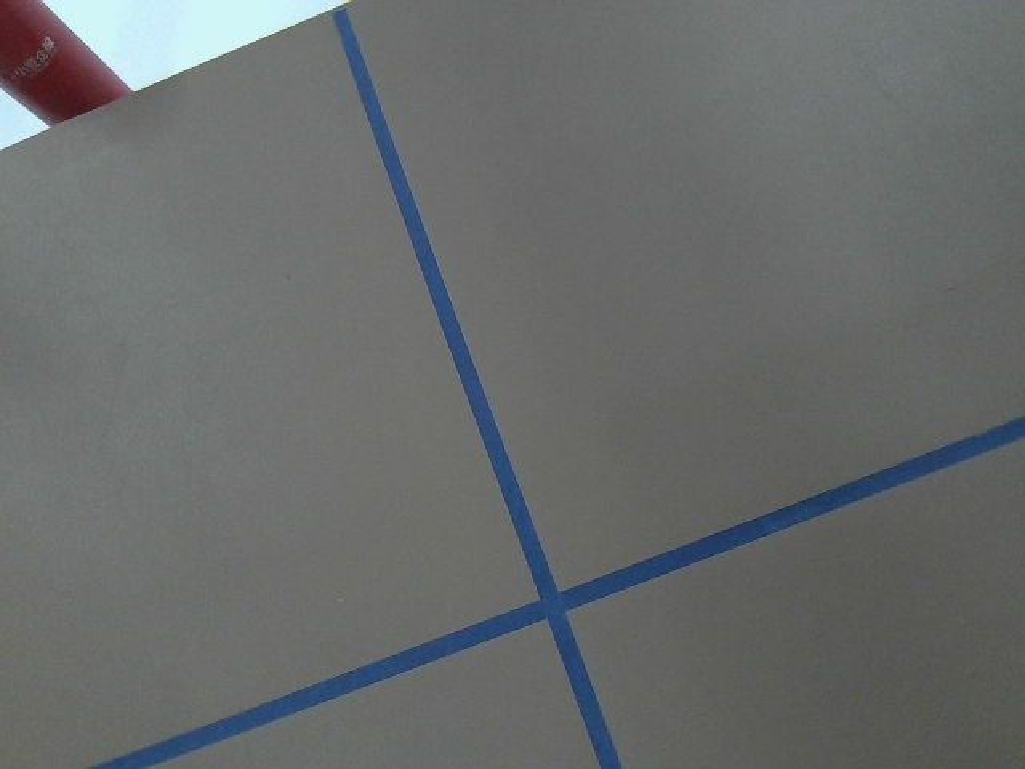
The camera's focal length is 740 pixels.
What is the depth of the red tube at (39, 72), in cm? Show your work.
Physical size ~ 6.0 cm
Opposite edges: (15, 97), (76, 35)
Apparent size = sqrt((76 - 15)**2 + (97 - 35)**2) = 87 px
Distance = focal length * physical size / apparent size = 740 * 6.0 / 87 = 51.0 cm
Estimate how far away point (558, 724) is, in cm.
37.5
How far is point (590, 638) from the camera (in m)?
0.38
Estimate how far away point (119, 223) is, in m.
0.47
